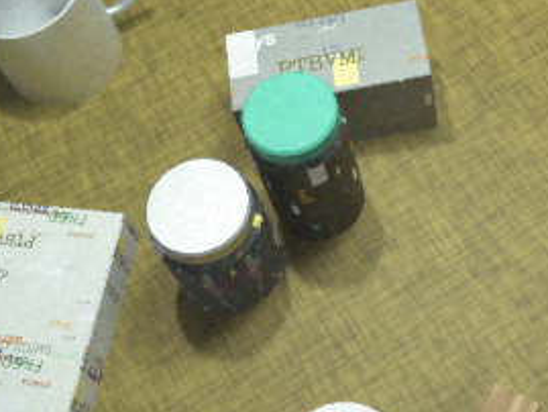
Q: How far is the spot at pixel (184, 119) from me, looking through this camera?
A: 0.804 m.
Q: Which is nearest the camera out of the spot at pixel (1, 64) and the spot at pixel (247, 207)?
A: The spot at pixel (247, 207).
Q: Is the spot at pixel (204, 319) farther from the camera than the spot at pixel (290, 127)?
A: Yes.
Q: From where this photo was taken, how far away is the spot at pixel (98, 343)?
A: 0.719 m.
Q: Judging from the image, how far is the spot at pixel (290, 127) from the spot at pixel (204, 319)?
A: 0.165 m.
